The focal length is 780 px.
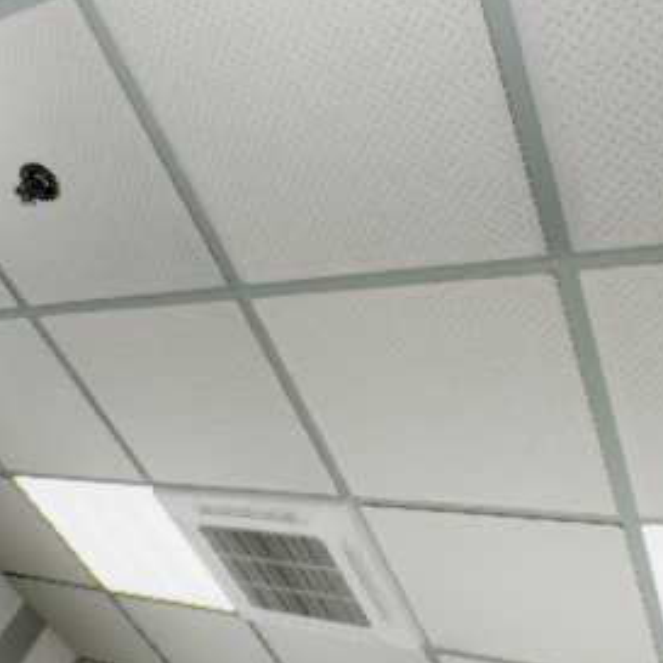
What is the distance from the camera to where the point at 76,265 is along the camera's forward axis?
2.65 m

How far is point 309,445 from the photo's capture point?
9.32ft

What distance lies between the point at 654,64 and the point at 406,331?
1.00 metres

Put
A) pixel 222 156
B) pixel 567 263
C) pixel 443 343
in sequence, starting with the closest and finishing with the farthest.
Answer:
1. pixel 567 263
2. pixel 222 156
3. pixel 443 343

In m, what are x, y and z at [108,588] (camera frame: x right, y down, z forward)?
(-1.30, 1.48, 4.54)

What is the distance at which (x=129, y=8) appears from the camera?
1891 millimetres

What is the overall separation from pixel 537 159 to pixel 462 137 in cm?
18

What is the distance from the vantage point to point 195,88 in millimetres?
1981

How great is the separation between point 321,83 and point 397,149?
0.79 ft

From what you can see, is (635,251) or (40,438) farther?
(40,438)

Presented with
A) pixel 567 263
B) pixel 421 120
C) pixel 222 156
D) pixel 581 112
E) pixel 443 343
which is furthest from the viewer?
pixel 443 343

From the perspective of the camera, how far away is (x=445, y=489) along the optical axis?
8.92ft

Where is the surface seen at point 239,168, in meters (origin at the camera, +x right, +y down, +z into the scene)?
(-0.26, -0.45, 2.11)

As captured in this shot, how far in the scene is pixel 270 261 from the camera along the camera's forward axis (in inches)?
90.4

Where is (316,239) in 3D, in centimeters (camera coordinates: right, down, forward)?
(-4, -26, 217)

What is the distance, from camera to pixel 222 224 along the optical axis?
227 cm

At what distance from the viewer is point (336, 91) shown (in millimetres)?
1841

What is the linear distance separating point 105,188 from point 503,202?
121 cm

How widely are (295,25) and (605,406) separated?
1.33 metres

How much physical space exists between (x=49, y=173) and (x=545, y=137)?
1503 millimetres

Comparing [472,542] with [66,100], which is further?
[472,542]

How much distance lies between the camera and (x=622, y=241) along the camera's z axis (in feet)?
6.04
